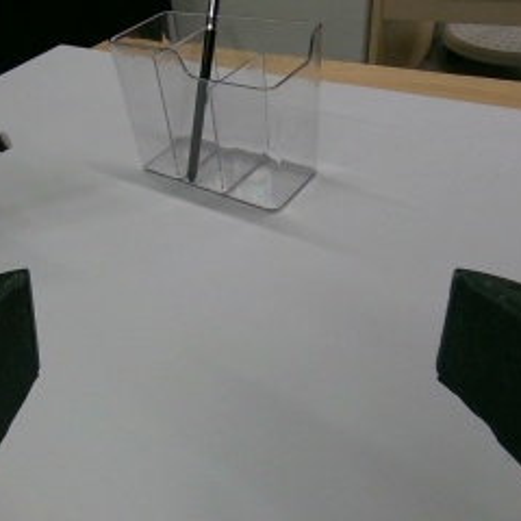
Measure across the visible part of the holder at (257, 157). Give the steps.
Actual size ~ 13.3 cm
Opposite edges: (127, 104), (317, 116)
Apparent size = sqrt((317 - 127)**2 + (116 - 104)**2) = 190 px
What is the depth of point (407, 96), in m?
0.403
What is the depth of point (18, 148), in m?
0.441
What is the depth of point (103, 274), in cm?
29.5
